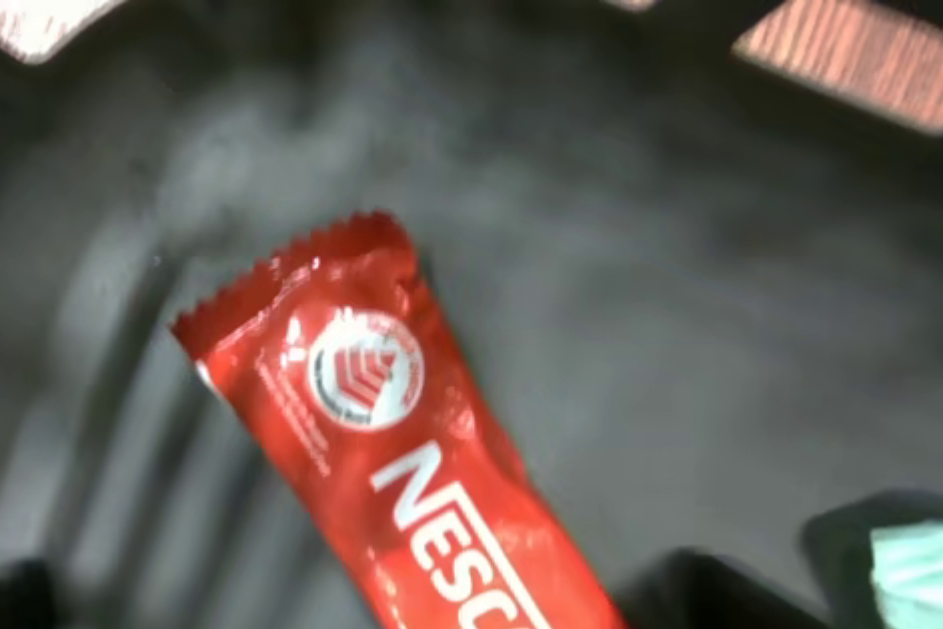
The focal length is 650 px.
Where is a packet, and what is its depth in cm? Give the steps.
Position in the image: (319, 343)
Endpoints: (342, 559), (520, 459)
Size in pixels = √((520 - 342)² + (559 - 459)²) = 204 px
Physical size ≈ 3.0 cm
Depth = focal length × physical size / size in pixels = 650 × 3.0 / 204 = 9.6 cm
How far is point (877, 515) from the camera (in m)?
0.097
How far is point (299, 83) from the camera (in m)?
0.088
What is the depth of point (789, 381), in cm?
9.4
